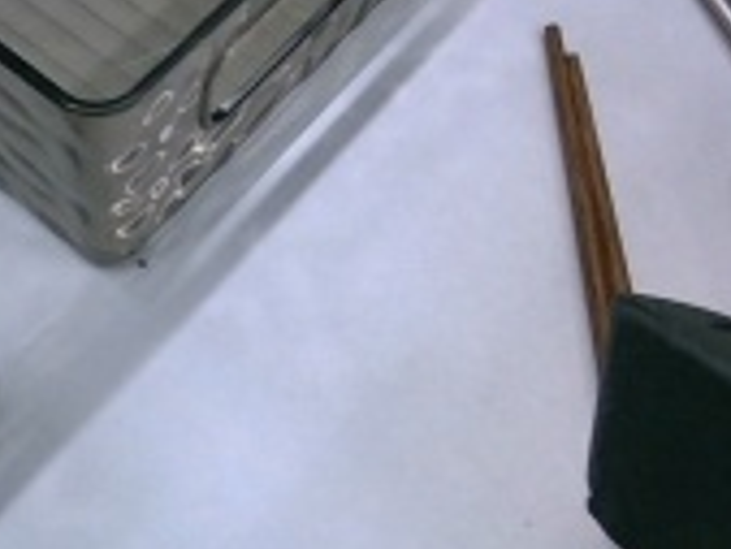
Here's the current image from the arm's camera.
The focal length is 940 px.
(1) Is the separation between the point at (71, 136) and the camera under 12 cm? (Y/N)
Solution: N.
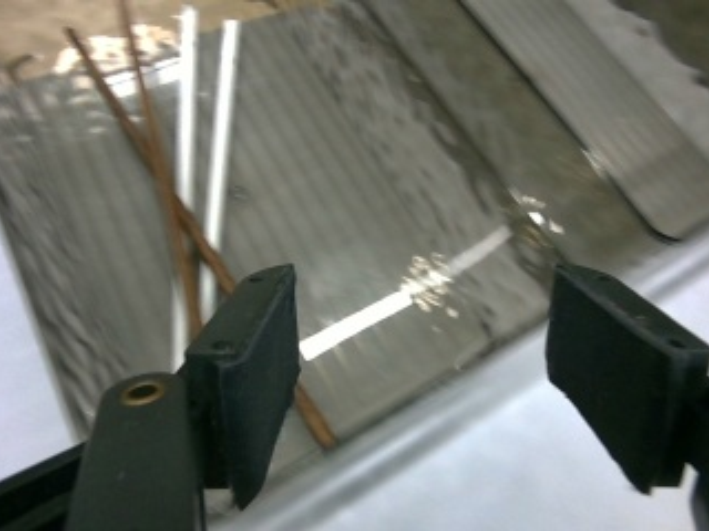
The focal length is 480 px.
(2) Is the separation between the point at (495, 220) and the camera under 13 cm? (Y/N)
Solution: N.
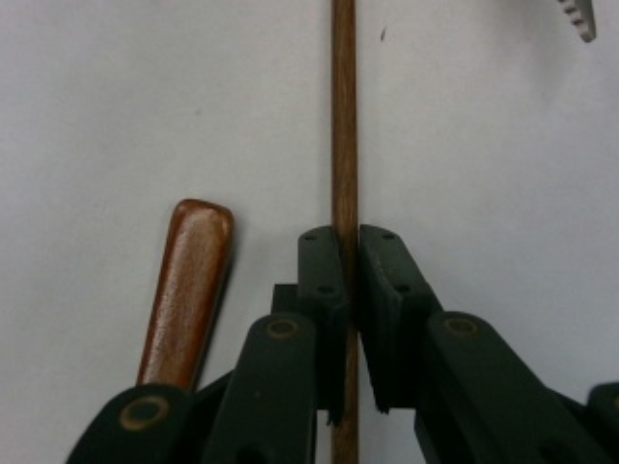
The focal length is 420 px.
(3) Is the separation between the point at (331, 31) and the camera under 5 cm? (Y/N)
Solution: N.
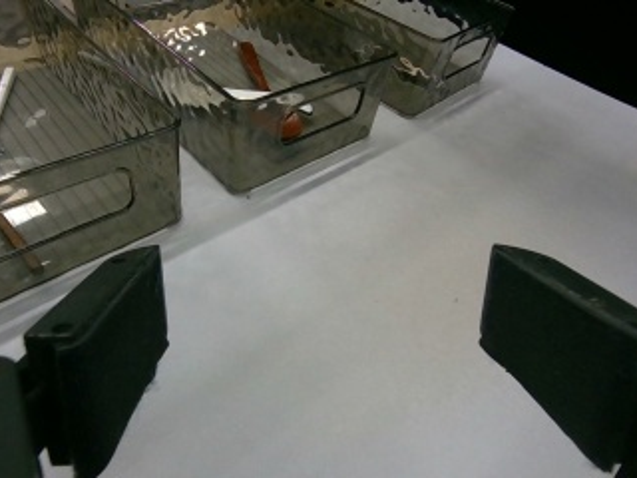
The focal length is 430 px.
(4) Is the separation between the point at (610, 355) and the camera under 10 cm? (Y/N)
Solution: Y.
